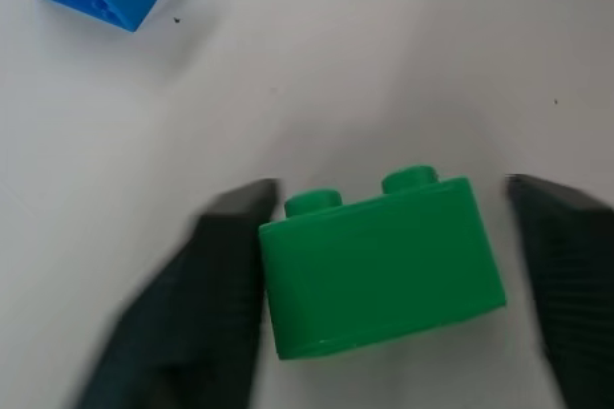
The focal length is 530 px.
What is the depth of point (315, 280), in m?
0.08
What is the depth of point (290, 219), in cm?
8.7
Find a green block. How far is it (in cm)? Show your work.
Pixel: (380, 263)
Endpoints: (266, 286), (485, 232)
Size in the image = √((485 - 266)² + (286 - 232)²) = 226 px
Physical size ≈ 3.7 cm
Depth = focal length × physical size / size in the image = 530 × 3.7 / 226 = 8.7 cm
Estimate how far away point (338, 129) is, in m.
0.12
